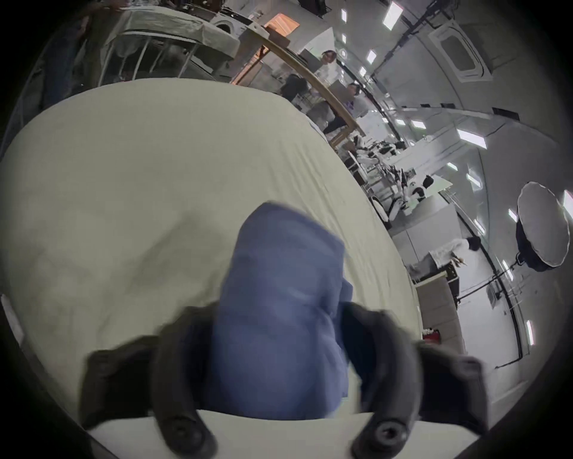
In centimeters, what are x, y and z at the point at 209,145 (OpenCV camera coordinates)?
(-10.9, -11.9, 20.6)

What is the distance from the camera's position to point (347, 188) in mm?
704

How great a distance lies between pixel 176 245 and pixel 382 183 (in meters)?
4.600

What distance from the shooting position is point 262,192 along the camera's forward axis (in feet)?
0.809

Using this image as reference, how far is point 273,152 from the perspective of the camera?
340 mm

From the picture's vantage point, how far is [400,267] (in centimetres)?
100.5

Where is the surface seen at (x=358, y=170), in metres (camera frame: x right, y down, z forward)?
(1.560, -1.299, 3.378)

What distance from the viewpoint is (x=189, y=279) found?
121mm

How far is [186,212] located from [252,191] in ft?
0.349

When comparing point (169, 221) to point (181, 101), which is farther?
point (181, 101)

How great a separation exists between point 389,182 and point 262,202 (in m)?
4.053

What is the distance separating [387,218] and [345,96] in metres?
2.353

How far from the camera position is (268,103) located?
0.526 meters

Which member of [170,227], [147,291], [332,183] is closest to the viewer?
[147,291]

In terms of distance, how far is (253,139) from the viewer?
304 mm

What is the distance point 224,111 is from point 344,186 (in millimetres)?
550

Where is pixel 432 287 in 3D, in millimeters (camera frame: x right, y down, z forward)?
(1417, 554, 1190)

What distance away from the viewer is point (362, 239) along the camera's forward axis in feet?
1.741

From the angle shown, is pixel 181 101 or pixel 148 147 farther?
pixel 181 101

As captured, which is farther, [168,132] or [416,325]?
[416,325]

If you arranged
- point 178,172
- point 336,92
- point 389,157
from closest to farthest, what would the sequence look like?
point 178,172 → point 336,92 → point 389,157

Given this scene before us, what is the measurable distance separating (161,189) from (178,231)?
1.84 inches

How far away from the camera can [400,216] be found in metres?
3.352
